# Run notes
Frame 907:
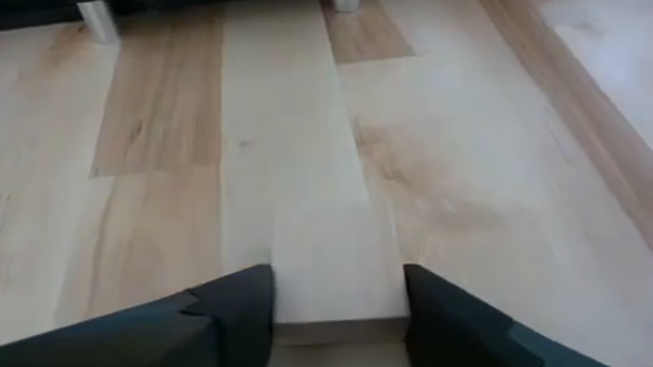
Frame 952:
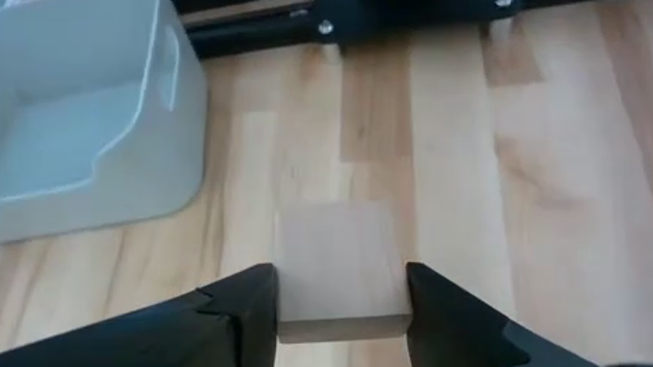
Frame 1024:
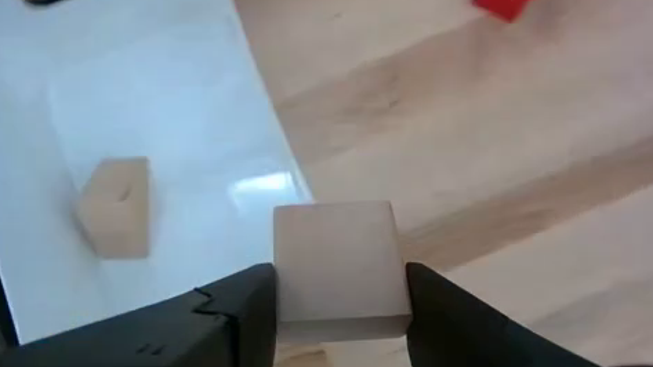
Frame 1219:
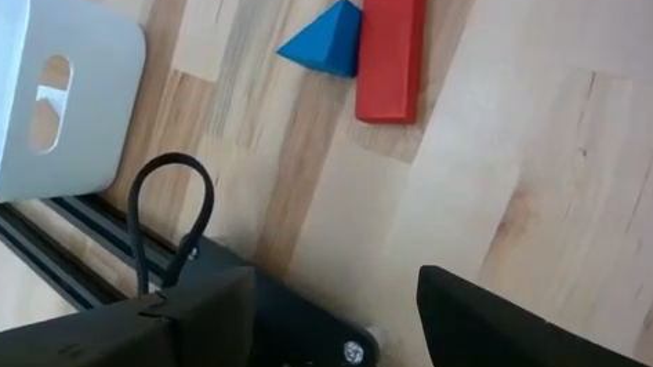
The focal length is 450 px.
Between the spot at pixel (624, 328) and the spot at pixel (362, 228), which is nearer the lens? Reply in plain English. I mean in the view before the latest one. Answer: The spot at pixel (362, 228), it seems.
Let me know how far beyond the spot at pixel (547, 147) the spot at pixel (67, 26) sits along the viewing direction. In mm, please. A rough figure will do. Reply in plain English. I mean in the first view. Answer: 48mm, approximately.
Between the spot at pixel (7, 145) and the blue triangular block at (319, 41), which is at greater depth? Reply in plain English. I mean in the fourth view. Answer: The spot at pixel (7, 145), I'd say.
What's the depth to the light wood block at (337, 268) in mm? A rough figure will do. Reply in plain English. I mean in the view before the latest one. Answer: Its depth is about 104mm.
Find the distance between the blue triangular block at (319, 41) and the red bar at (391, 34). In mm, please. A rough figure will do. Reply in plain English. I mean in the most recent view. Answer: Around 32mm.
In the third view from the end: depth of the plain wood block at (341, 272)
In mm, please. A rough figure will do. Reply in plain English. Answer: Somewhere near 98mm.
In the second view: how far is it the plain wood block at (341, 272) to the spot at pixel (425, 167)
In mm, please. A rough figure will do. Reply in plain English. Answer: Somewhere around 159mm.
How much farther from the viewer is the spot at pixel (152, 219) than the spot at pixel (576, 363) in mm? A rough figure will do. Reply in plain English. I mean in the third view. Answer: 195mm.
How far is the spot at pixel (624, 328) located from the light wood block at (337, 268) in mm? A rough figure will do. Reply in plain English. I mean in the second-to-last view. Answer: It comes to 235mm.
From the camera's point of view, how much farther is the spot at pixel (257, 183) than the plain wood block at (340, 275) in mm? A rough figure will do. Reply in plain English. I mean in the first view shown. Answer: 22mm farther.
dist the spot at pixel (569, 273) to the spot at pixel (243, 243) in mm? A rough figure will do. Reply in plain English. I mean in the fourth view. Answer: About 160mm.
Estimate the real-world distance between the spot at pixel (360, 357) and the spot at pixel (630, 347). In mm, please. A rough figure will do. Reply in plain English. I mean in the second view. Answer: Somewhere around 111mm.
